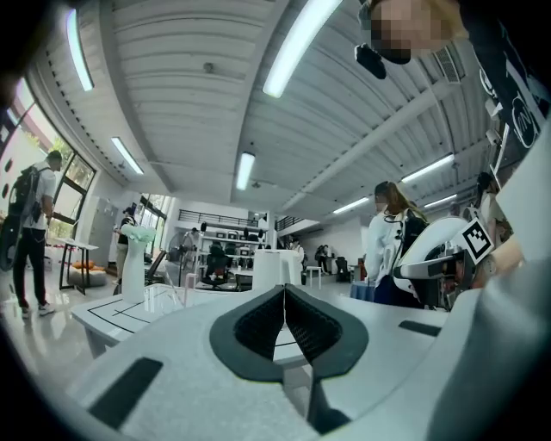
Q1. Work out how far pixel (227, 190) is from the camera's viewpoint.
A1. 3.36 metres, roughly.

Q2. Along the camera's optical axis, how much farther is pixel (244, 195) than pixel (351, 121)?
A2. Pixel (244, 195) is 2.37 metres farther back.

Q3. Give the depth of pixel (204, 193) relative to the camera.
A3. Looks like 3.73 metres.

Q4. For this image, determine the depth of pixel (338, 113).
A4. Around 1.42 metres.

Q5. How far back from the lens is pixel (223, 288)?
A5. Roughly 2.75 metres.

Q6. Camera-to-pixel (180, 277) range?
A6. Depth: 2.47 metres.

